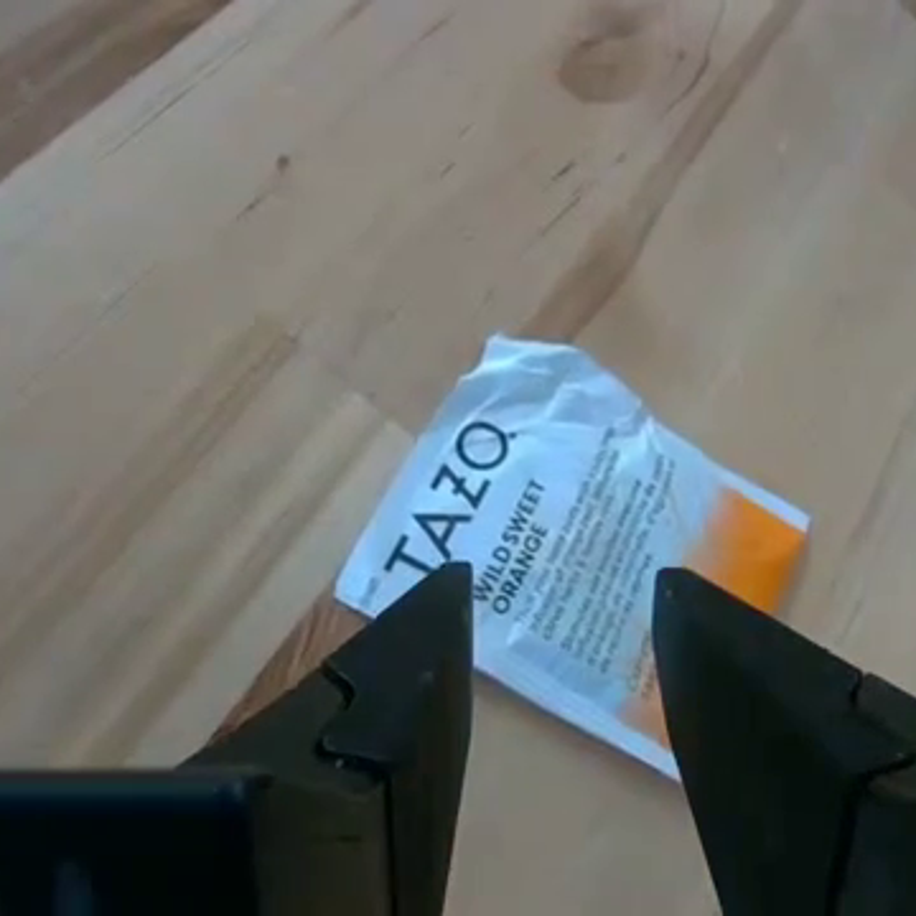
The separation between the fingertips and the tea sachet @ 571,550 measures 0.049 metres.
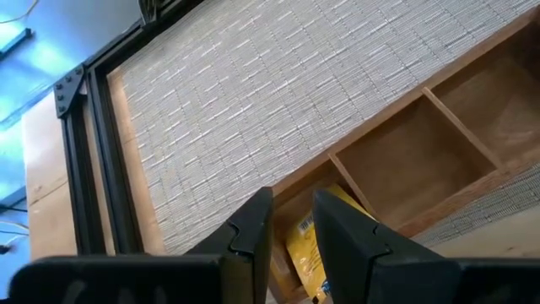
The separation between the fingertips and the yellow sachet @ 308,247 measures 0.106 metres.
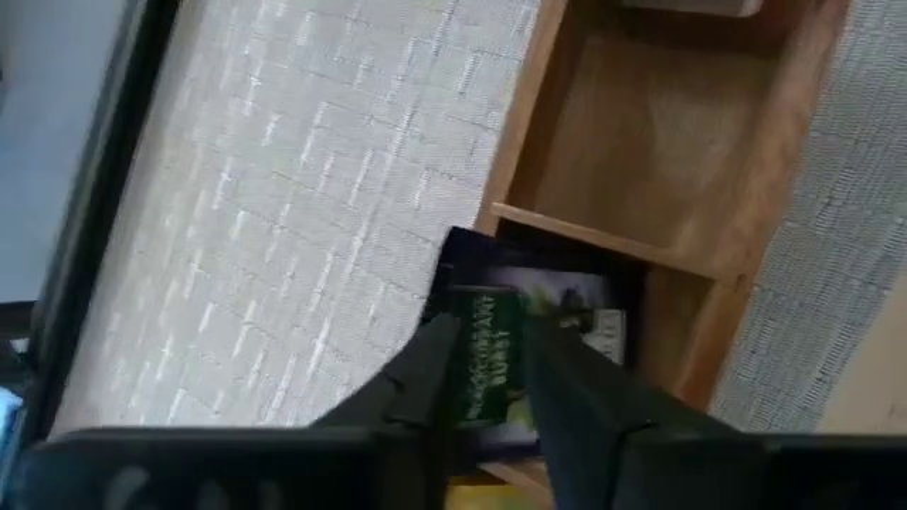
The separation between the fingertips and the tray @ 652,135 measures 0.106 metres.
